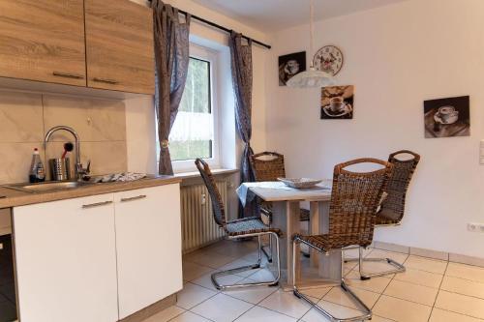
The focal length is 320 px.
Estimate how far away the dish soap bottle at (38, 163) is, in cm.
191.4
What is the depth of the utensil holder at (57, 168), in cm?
200.8
